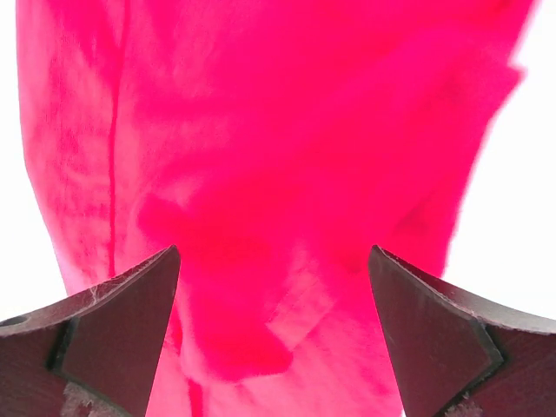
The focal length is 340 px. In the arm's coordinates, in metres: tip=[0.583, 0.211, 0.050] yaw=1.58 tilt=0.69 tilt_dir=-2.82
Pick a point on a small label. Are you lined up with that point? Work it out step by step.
Small label: pixel (301, 307)
Where the gripper would land if it went straight down: (283, 241)
Error right in the picture ≈ 0.008 m
Error up in the picture ≈ -0.037 m
Picture right, in the arm's axes = (cos(yaw), sin(yaw)) = (cos(1.58), sin(1.58)) = (-0.009, 1.000)
Picture up, in the arm's axes = (-sin(yaw), cos(yaw)) = (-1.000, -0.009)
Move = error right × picture right + error up × picture up = 0.008 × (-0.009, 1.000) + (-0.037) × (-1.000, -0.009) = (0.037, 0.008) m
Goal = tip + move = (0.583, 0.211) + (0.037, 0.008) = (0.620, 0.219) m
Length of the move = √(0.037² + 0.008²) = 0.038 m
Lined up (within 0.02 m)? 0.038 ≥ 0.02, so no
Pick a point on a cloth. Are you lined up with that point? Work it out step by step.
Cloth: pixel (278, 130)
Where the gripper would land if it went straight down: (283, 241)
Error right in the picture ≈ -0.002 m
Error up in the picture ≈ 0.054 m
Picture right, in the arm's axes = (cos(yaw), sin(yaw)) = (cos(1.58), sin(1.58)) = (-0.009, 1.000)
Picture up, in the arm's axes = (-sin(yaw), cos(yaw)) = (-1.000, -0.009)
Move = error right × picture right + error up × picture up = -0.002 × (-0.009, 1.000) + 0.054 × (-1.000, -0.009) = (-0.054, -0.002) m
Goal = tip + move = (0.583, 0.211) + (-0.054, -0.002) = (0.529, 0.209) m
Length of the move = √((-0.054)² + (-0.002)²) = 0.054 m
Lined up (within 0.02 m)? 0.054 ≥ 0.02, so no
